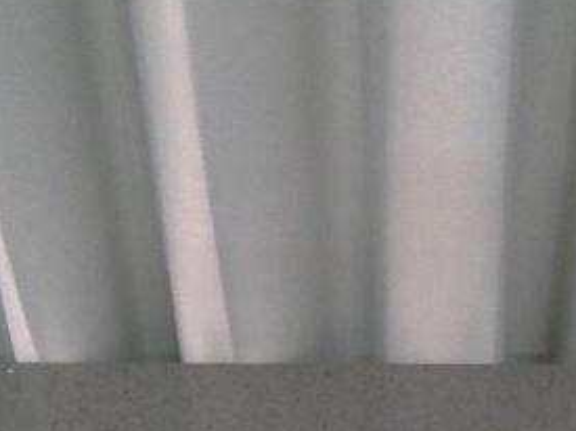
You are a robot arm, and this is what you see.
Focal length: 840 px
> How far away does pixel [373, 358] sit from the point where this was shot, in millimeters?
~682 mm.
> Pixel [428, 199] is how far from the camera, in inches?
~23.4 in.
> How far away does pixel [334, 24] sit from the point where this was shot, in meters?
~0.573 m.
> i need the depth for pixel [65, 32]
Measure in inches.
~23.2 in.
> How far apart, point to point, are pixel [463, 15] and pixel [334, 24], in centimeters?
~8.8 cm.
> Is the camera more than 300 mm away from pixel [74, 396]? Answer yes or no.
Yes.
